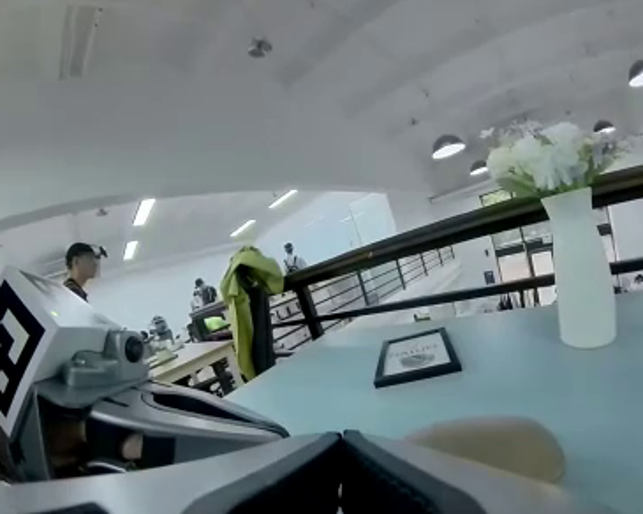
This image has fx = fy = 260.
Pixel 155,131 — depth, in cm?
237.7 cm

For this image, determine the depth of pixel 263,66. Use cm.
278.2 cm

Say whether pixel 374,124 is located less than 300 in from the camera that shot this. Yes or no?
yes

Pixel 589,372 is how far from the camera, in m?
0.228 m

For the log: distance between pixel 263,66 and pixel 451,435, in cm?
358.7 cm

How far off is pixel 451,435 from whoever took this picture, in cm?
18.8 cm

